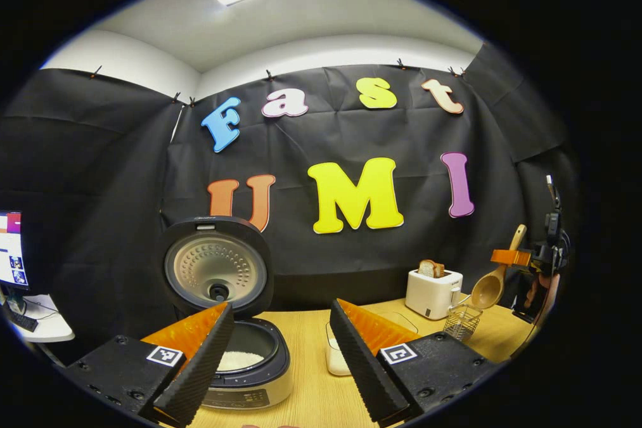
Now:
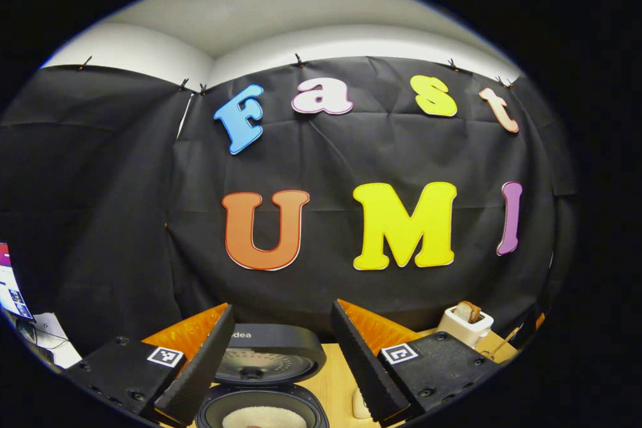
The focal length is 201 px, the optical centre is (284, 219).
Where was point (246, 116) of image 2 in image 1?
[227, 122]
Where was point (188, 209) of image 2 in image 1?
[179, 197]
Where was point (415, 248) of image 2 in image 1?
[364, 212]
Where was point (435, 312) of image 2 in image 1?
[399, 272]
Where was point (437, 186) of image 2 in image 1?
[377, 161]
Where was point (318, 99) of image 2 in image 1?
[282, 106]
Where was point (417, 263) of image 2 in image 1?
[369, 225]
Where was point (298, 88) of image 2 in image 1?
[267, 98]
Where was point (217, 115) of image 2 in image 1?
[203, 122]
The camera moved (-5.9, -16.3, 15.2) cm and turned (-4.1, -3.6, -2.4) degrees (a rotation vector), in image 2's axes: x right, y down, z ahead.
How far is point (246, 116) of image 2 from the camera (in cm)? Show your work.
Match in image 1: (227, 122)
Lens distortion: too large to triangulate
Depth by eye: about 72.7 cm
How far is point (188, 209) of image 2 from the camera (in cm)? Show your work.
Match in image 1: (179, 197)
Lens distortion: too large to triangulate
Depth by eye: about 74.1 cm
